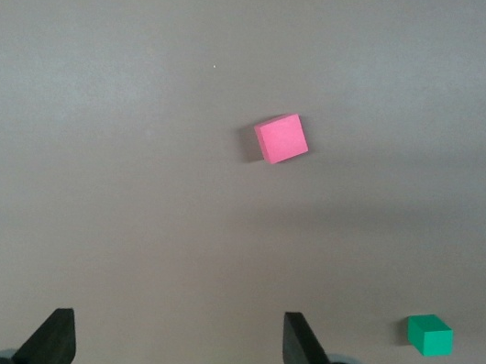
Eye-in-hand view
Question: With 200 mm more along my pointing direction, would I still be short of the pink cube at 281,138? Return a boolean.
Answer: true

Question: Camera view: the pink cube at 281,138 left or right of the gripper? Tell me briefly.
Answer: I'm going with right.

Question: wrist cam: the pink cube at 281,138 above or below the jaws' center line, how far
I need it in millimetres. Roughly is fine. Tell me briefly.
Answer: 117 mm up relative to the gripper axis.

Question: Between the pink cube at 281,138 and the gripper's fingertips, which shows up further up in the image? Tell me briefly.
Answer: In the image, the pink cube at 281,138 appears further up.

